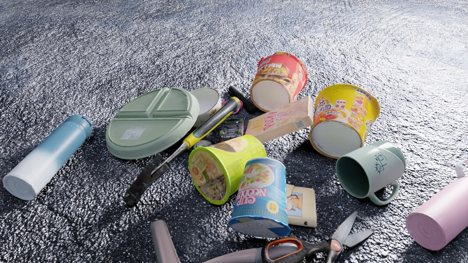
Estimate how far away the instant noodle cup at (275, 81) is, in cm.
85.6
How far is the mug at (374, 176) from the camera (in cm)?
63.2
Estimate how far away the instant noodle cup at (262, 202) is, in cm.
55.0
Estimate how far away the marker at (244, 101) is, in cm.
90.2
